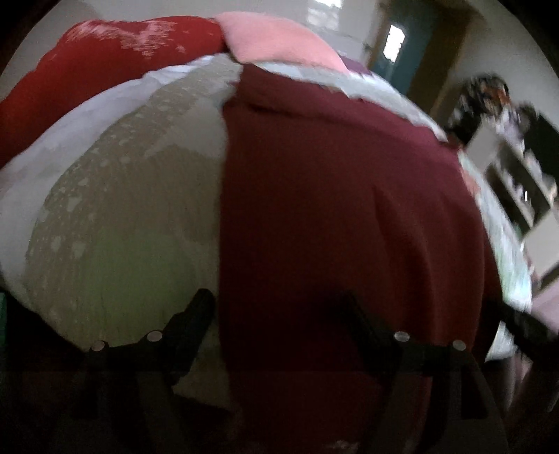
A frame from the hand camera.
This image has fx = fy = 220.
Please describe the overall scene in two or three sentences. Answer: A dark red piece of fabric, possibly a garment, is spread out over a patterned bed cover, with a red pillow and a pink pillow at the far end. Dark gripper parts are visible along the lower edge of the photo. The background is blurred, with what appears to be shelving on the right.
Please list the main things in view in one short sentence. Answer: The photo shows a bed with a patterned cover, two pillows, a large piece of dark red fabric and parts of a black gripper.
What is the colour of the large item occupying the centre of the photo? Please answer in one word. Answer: Maroon
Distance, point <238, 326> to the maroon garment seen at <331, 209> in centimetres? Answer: 10.1
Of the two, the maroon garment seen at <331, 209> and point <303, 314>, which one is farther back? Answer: maroon garment seen at <331, 209>
